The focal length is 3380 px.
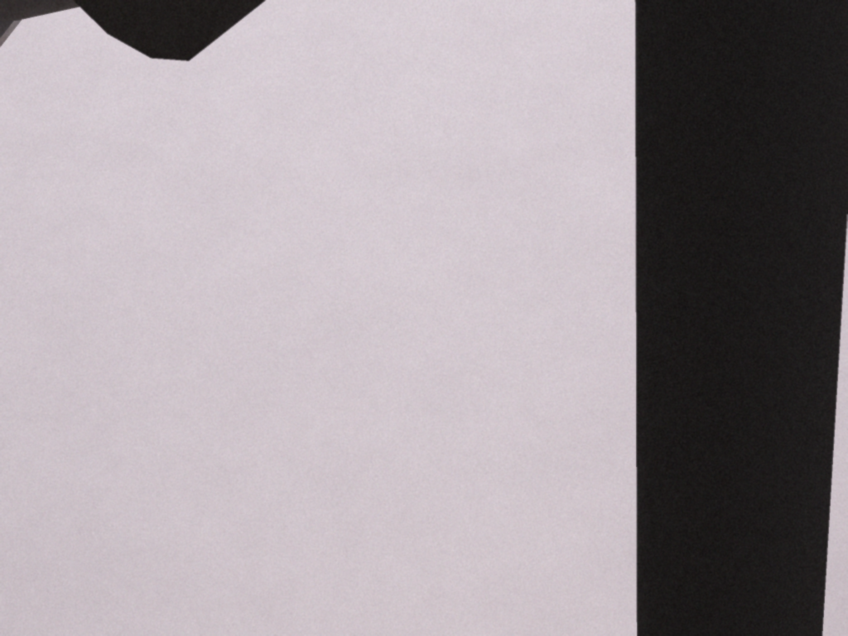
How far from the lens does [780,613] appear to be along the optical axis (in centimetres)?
103.4

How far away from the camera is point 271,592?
7.430 feet

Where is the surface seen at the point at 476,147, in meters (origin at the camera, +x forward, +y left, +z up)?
(2.560, -0.040, 0.129)

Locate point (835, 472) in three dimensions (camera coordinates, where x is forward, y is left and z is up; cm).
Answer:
(231.9, -28.2, -10.6)

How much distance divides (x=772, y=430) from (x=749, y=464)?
0.62 inches

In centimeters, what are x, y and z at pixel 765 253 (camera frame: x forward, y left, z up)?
(92.0, -9.3, 1.7)

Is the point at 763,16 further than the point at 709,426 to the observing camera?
No

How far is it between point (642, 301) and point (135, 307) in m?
1.517

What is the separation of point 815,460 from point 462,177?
155.3 centimetres

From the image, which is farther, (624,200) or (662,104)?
(624,200)

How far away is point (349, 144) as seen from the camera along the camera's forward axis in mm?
2568

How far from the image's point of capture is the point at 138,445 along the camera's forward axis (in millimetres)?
2362

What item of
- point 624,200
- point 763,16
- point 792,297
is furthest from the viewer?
point 624,200

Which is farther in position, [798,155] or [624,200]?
[624,200]

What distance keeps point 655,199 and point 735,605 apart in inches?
6.34

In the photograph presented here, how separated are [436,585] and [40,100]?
582 mm

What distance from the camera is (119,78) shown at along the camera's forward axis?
263.1 cm

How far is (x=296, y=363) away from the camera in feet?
7.911

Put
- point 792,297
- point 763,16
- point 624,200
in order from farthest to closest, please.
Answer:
point 624,200 > point 792,297 > point 763,16

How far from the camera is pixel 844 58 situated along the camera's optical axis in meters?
0.886

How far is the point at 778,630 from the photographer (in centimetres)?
104.0

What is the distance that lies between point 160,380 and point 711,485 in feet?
4.728

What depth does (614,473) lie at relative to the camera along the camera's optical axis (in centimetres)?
232.6
